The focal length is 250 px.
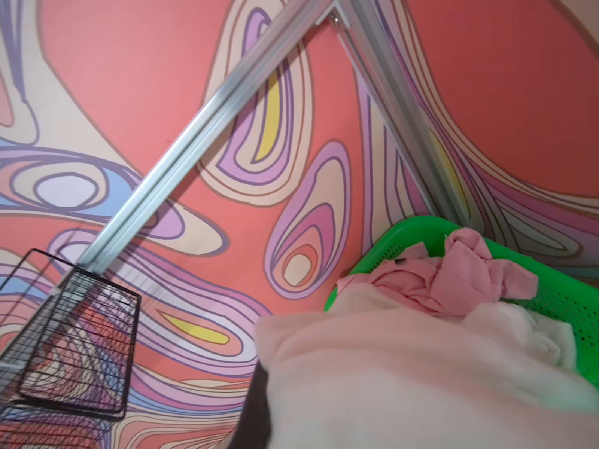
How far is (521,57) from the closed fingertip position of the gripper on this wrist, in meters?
0.277

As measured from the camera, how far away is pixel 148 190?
0.928ft

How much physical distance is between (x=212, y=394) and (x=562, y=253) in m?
0.627

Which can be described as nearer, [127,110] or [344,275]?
[127,110]

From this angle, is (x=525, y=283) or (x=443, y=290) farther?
(x=443, y=290)

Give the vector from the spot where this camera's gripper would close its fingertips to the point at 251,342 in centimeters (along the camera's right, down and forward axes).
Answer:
(-8.8, 17.2, 40.4)

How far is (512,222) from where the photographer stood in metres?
0.394

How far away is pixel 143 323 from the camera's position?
40.1 centimetres

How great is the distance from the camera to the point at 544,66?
8.18 inches

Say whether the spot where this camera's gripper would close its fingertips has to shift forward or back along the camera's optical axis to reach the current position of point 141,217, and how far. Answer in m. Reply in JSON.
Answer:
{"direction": "forward", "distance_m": 0.195}

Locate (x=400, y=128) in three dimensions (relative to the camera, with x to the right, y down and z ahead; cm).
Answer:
(14.6, -13.2, 38.7)

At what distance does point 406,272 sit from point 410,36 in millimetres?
294

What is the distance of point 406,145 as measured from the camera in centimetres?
40.6

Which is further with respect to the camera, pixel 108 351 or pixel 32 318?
pixel 108 351

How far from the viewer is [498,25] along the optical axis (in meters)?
0.208

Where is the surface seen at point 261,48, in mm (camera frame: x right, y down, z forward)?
(-43, -182, 273)

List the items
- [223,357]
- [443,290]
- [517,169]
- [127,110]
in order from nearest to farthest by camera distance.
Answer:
[127,110] → [517,169] → [443,290] → [223,357]

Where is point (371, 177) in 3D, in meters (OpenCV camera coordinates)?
(0.116, -0.072, 0.428)

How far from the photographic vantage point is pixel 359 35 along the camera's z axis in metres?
0.301

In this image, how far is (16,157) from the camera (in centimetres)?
25.5

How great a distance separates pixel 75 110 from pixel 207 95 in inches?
5.72

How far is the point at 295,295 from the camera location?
48.5 cm

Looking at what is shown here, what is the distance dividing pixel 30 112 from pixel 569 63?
48.0 centimetres

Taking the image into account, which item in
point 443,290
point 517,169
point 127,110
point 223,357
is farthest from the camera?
point 223,357

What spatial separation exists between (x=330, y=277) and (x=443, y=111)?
0.995 ft

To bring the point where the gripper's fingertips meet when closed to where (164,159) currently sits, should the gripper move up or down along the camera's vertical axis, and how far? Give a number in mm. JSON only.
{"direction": "up", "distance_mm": 120}

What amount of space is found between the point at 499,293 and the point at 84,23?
22.21 inches
